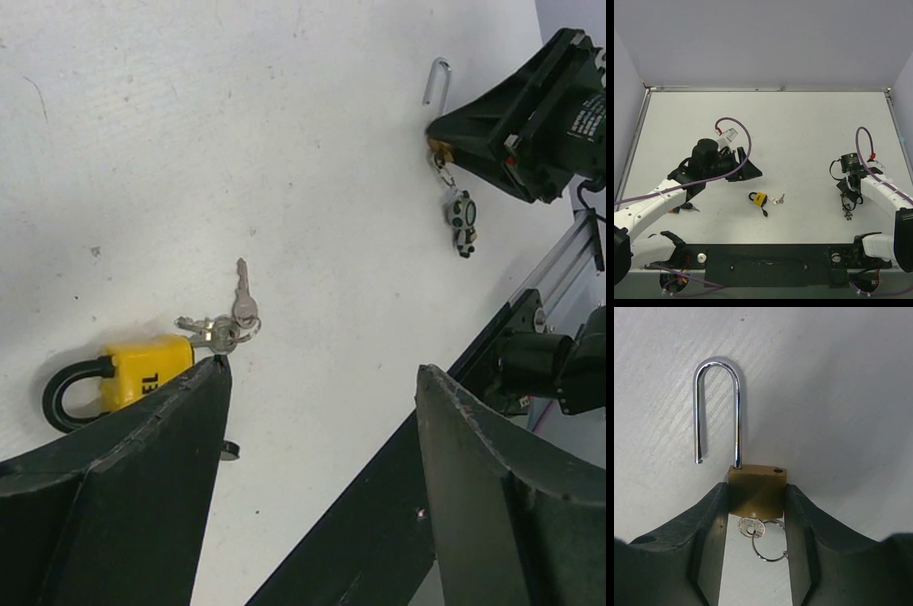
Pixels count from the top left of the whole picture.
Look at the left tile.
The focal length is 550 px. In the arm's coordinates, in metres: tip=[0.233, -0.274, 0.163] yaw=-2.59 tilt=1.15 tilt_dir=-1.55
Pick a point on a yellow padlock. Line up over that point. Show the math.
Yellow padlock: at (136, 369)
Spot straight below the gripper: (82, 348)
Offset right in the picture ≈ 0.013 m
Offset up in the picture ≈ -0.009 m
Picture right, in the arm's axes = (cos(yaw), sin(yaw)) = (cos(-2.59), sin(-2.59)) = (-0.852, -0.524)
Picture up, in the arm's axes = (-sin(yaw), cos(yaw)) = (0.524, -0.852)
Move = offset right · picture right + offset up · picture up = 0.013 · (-0.852, -0.524) + (-0.009) · (0.524, -0.852) = (-0.016, 0.001) m
Target = tip + move = (0.233, -0.274) + (-0.016, 0.001) = (0.217, -0.273) m
Distance to move = √((-0.016)² + 0.001²) = 0.016 m
Already lined up (within 0.02 m)? 0.016 < 0.02, so yes
